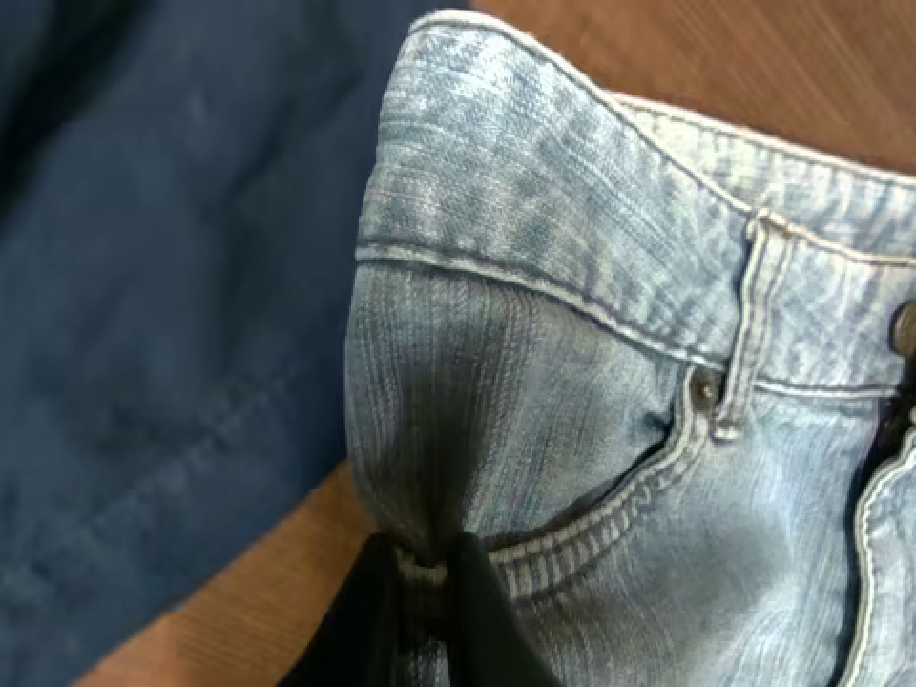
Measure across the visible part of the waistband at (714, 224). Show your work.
Actual span ≈ 6.1 cm
Edges: (673, 355), (744, 131)
Span in the image = √((744 - 673)² + (355 - 131)²) = 235 px
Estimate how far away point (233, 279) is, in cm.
11.6
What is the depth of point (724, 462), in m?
0.173
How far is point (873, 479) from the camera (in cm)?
19.6
